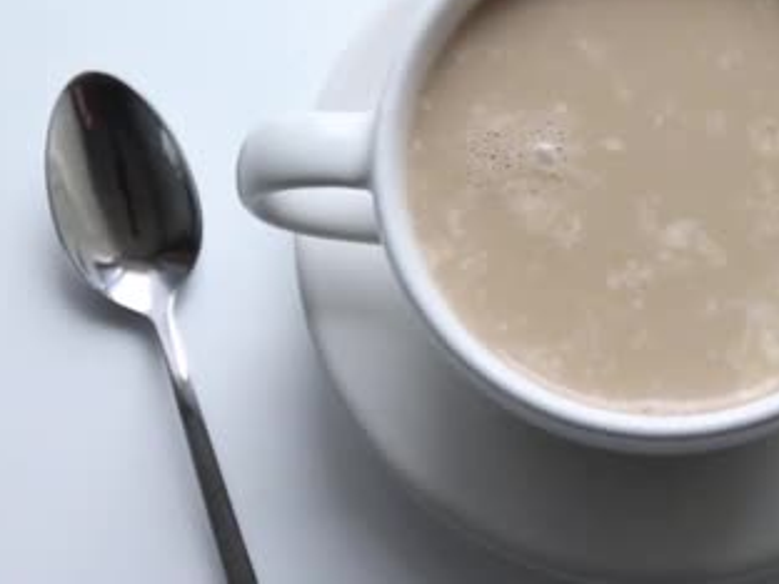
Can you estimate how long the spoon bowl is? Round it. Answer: ~5 centimetres
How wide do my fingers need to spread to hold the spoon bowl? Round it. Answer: ~3 centimetres
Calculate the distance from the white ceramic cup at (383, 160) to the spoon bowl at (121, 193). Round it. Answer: ~8 centimetres
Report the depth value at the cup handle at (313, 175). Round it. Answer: ~47 centimetres
